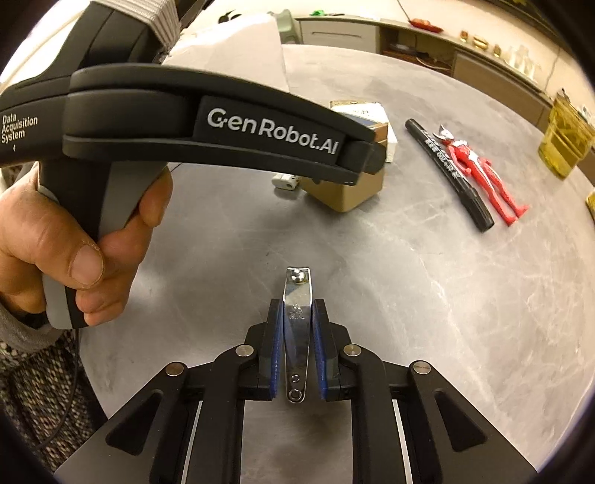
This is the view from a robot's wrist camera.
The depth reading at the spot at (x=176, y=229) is 18 cm.
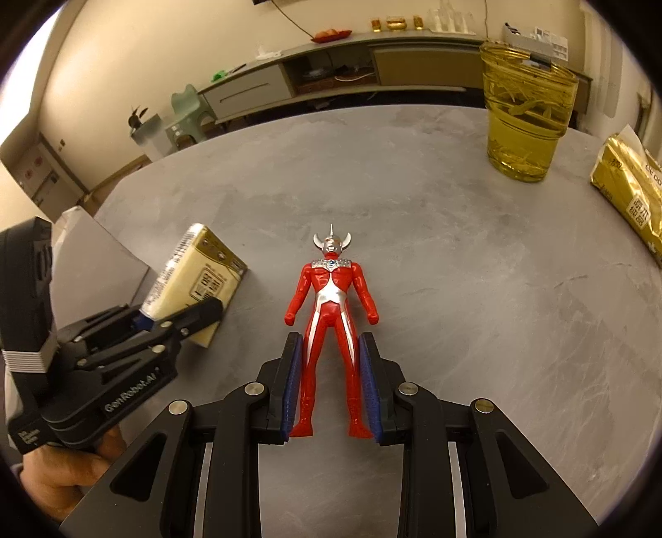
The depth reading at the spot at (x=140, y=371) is 9 cm.
